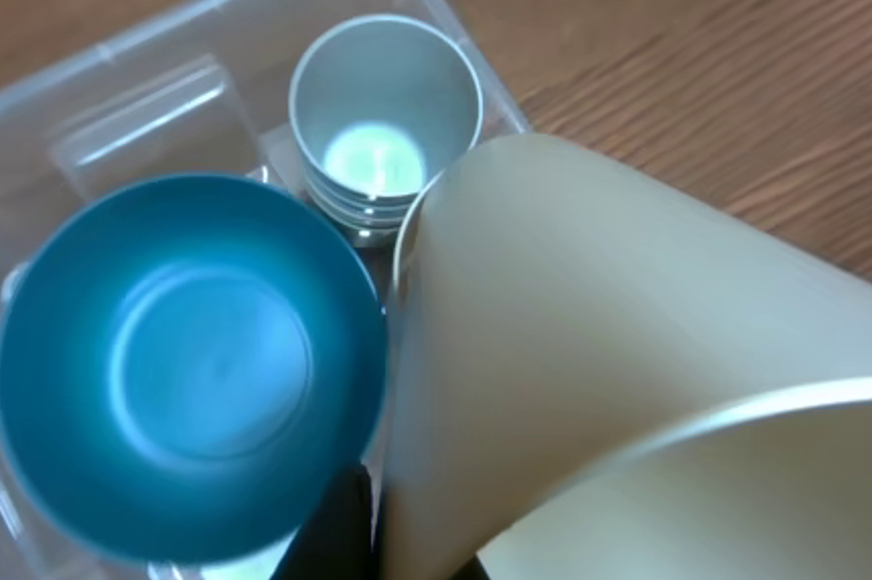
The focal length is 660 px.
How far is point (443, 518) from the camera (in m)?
0.066
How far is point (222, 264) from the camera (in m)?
0.353
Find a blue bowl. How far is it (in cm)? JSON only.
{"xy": [189, 349], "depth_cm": 34.8}
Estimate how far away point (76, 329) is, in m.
0.320
